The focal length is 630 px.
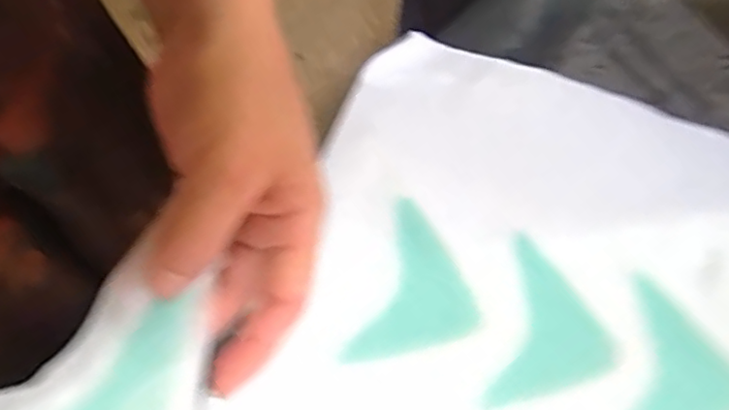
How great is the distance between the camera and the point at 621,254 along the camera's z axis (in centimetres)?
39.7

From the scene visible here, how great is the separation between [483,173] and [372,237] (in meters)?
0.089

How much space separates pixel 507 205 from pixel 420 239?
0.063m

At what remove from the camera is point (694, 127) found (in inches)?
17.12

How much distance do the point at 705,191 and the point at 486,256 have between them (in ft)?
0.520

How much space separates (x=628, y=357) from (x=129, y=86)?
43.6 centimetres

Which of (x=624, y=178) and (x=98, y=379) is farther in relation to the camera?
(x=624, y=178)

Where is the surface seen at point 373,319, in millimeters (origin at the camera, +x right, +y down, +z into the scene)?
(6, 70, 381)

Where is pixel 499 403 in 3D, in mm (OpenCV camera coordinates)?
(78, 115, 358)

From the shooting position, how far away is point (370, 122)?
1.435 ft

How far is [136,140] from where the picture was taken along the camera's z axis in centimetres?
57.1

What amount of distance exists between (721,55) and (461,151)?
8.73 inches

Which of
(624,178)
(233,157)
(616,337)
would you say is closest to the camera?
(233,157)

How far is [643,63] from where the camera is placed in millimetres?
473

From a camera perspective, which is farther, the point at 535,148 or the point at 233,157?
the point at 535,148

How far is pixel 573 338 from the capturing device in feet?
1.209

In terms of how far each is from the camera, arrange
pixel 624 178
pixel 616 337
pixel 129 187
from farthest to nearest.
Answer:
pixel 129 187
pixel 624 178
pixel 616 337

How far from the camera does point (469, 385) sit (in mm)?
364

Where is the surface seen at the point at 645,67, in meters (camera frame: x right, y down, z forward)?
(0.215, -0.105, 0.472)

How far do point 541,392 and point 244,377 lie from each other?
0.191 meters

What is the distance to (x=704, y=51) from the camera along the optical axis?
0.473 m

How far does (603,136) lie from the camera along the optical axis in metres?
0.429

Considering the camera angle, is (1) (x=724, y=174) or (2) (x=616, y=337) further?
(1) (x=724, y=174)
